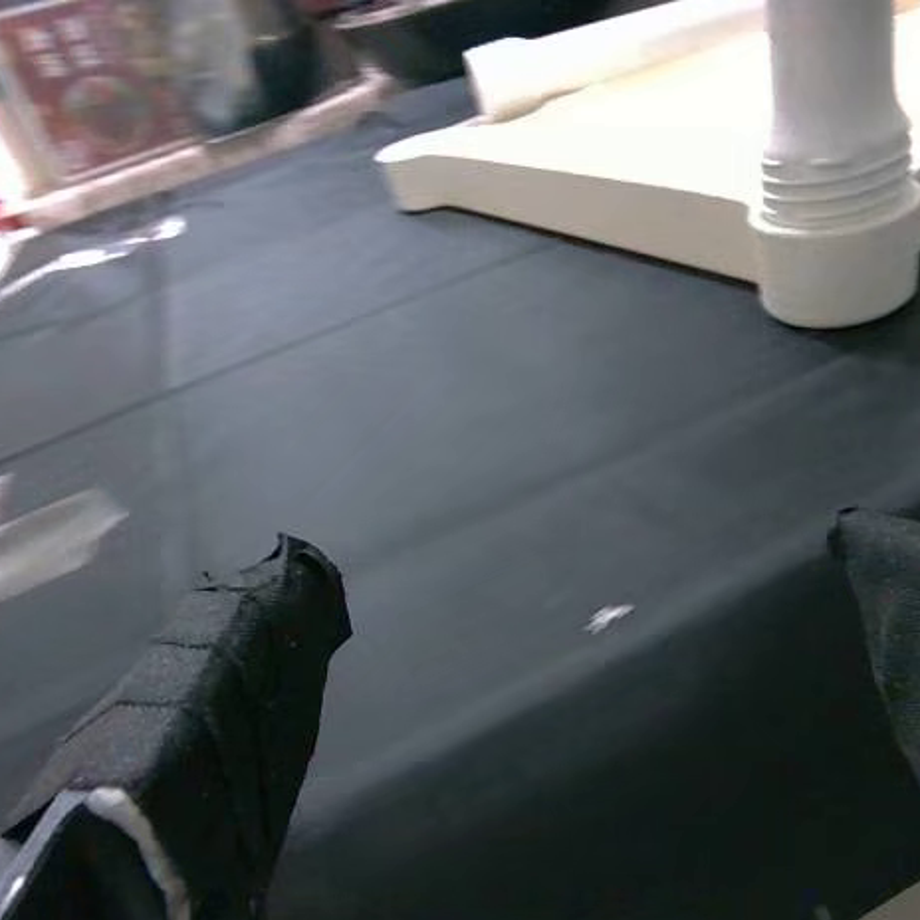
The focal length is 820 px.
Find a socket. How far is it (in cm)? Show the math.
Position in the image: (839, 256)
Opposite edges: (762, 164), (911, 164)
Span in pixels = 911 - 762 = 149 px
Actual span: about 4.3 cm
Distance from the camera = focal length * actual span / span in pixels = 820 * 4.3 / 149 = 23.7 cm
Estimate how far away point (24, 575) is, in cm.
26.7
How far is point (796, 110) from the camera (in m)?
0.234
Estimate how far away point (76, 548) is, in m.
0.274
